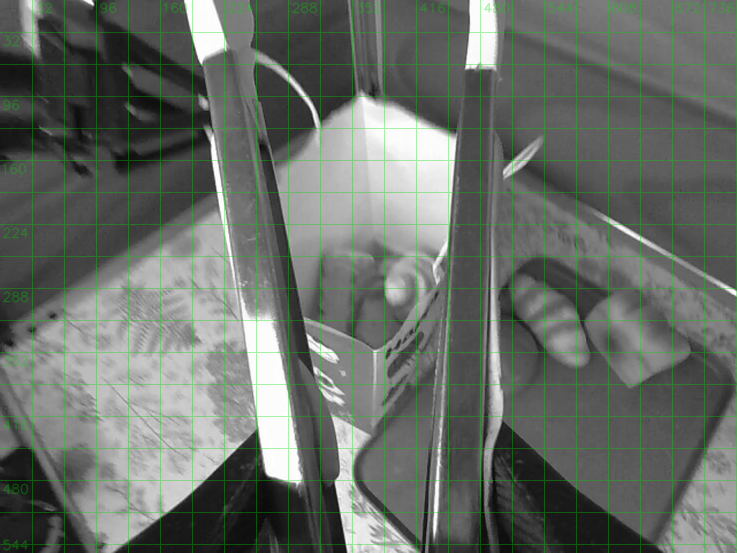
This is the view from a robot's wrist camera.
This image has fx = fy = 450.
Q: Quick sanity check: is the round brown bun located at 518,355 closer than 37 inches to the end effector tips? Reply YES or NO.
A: YES.
